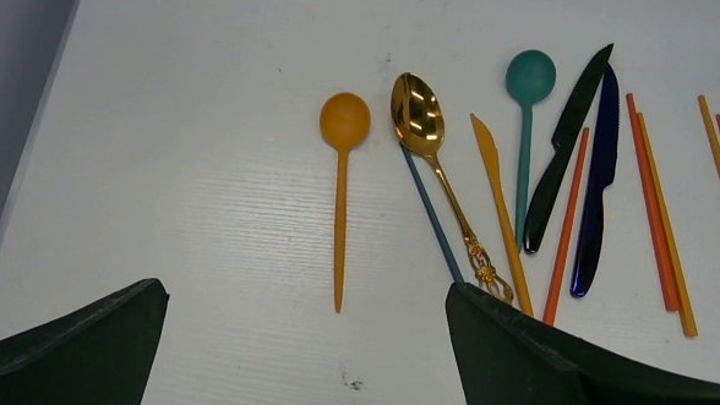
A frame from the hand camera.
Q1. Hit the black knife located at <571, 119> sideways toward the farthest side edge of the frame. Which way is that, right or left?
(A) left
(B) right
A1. A

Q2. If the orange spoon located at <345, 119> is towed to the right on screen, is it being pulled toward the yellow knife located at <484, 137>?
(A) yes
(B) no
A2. A

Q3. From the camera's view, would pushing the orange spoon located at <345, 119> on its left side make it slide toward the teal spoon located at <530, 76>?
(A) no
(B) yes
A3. B

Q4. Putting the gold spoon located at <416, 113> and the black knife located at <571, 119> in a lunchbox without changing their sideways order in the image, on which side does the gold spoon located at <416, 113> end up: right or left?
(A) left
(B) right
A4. A

